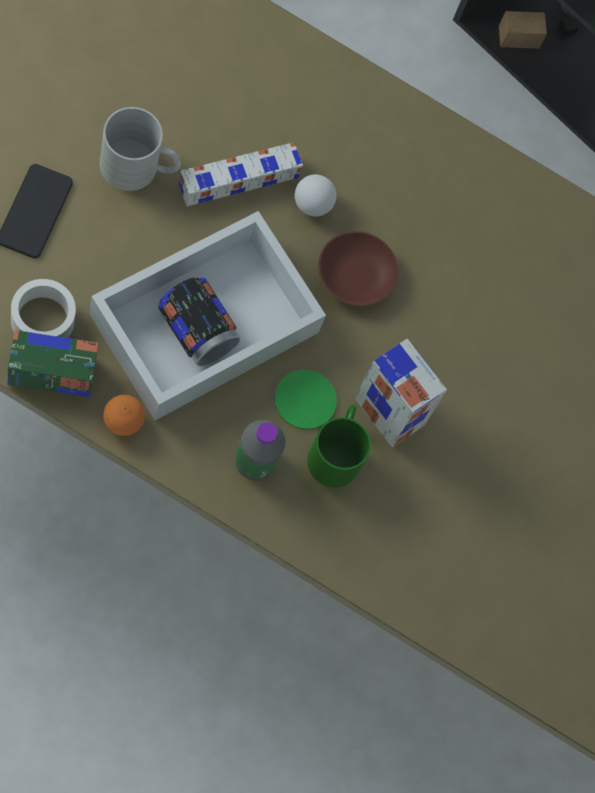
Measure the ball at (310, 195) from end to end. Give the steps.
Real size ≈ 6.5 cm
Opposite edges: (294, 195), (335, 195)
Size in pixels = 335 − 294 = 41 px
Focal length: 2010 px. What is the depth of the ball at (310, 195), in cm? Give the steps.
Distance from the camera = focal length × real size ÷ size in pixels = 2010 × 6.5 ÷ 41 = 318.7 cm
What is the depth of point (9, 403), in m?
3.78
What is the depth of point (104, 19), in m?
3.30
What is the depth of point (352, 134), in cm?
329.9
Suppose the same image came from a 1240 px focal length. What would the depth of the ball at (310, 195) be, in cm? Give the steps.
Distance from the camera = focal length × real size ÷ size in pixels = 1240 × 6.5 ÷ 41 = 196.6 cm
